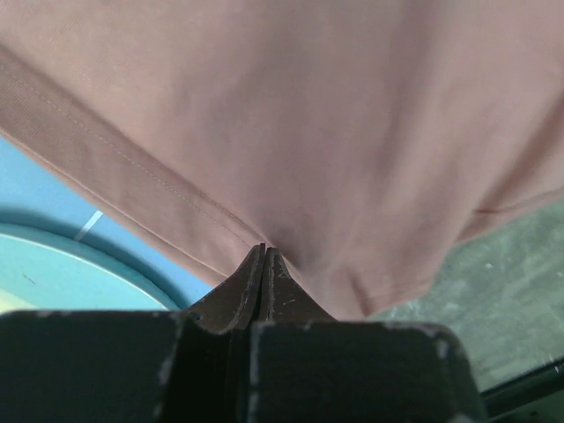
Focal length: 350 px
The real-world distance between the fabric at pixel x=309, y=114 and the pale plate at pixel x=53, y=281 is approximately 16 cm.
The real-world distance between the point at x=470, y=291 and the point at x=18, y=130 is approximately 24 cm.
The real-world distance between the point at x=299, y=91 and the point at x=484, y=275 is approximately 15 cm.
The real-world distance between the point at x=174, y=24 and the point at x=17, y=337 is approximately 12 cm.
